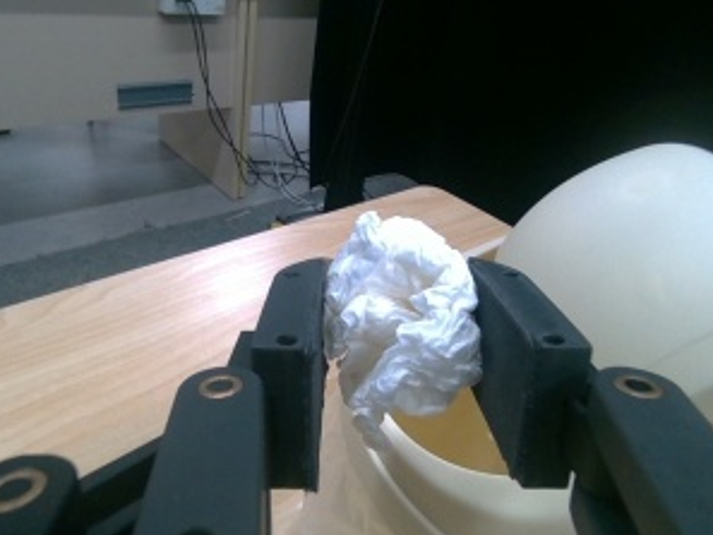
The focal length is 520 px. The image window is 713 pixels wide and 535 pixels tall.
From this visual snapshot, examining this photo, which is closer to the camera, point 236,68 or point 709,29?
point 709,29

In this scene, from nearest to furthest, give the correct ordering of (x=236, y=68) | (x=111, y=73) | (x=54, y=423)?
(x=54, y=423) < (x=111, y=73) < (x=236, y=68)

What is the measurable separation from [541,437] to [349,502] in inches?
4.20

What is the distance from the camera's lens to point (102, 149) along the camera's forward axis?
193.2 cm

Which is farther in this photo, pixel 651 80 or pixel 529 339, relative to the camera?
pixel 651 80

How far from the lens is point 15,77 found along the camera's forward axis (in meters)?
1.18

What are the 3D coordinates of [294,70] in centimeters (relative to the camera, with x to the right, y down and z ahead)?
(-20.2, -63.2, 167.2)

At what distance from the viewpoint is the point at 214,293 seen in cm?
41.6

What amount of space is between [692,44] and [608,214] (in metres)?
0.98

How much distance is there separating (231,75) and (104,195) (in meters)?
0.57

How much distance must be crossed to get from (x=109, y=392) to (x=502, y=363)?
0.30 m

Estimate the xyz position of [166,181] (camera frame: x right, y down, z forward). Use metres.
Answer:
(-0.665, -0.303, 1.807)

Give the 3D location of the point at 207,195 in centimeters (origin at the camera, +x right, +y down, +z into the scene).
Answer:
(-51.2, -24.7, 177.7)

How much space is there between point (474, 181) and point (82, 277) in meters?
1.04

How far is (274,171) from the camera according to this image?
1985 millimetres

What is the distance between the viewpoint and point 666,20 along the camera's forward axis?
3.037ft

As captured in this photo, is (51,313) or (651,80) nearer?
(51,313)

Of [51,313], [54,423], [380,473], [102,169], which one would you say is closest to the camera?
[380,473]

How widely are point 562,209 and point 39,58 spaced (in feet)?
4.58

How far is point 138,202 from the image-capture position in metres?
1.66

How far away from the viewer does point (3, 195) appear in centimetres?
155.6

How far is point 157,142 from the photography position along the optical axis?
6.803 feet

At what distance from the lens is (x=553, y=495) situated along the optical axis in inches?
4.90
